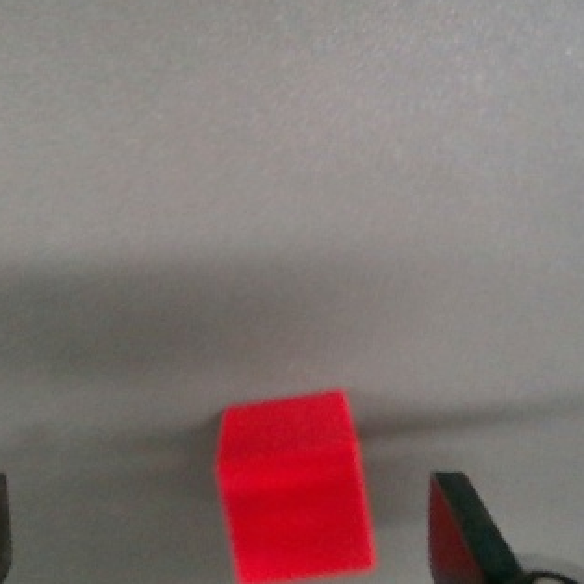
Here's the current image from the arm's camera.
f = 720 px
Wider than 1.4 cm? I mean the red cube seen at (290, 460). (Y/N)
Y

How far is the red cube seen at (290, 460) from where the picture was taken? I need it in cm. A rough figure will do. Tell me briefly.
The red cube seen at (290, 460) appears at a camera distance of 17 cm.

